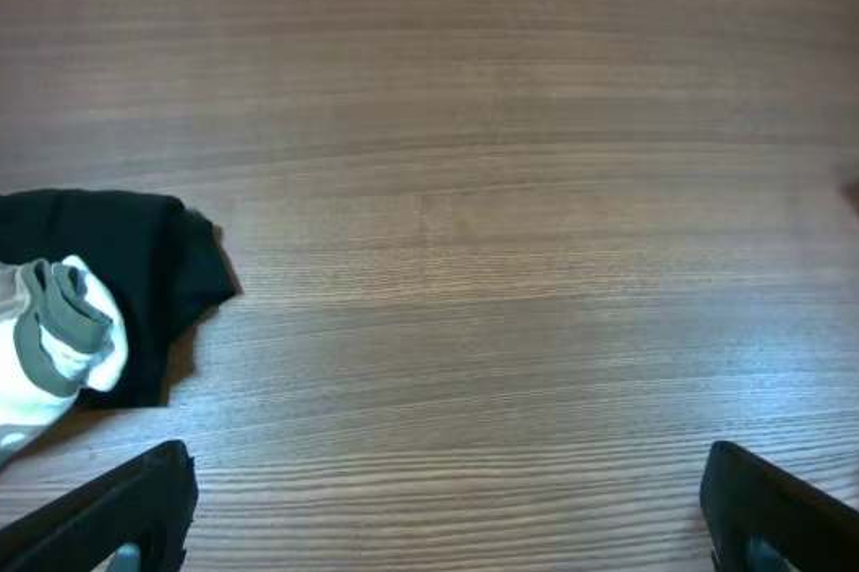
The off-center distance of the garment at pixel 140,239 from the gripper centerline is 227 millimeters left.
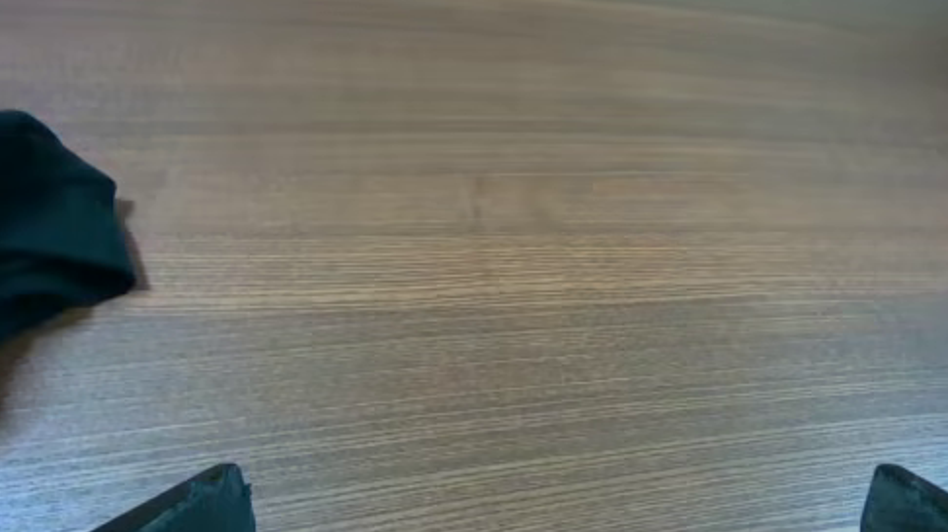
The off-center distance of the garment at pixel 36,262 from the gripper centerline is 206 millimeters left.
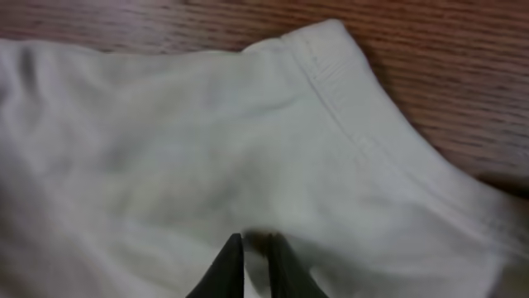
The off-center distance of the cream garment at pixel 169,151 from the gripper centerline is 34 millimeters left.
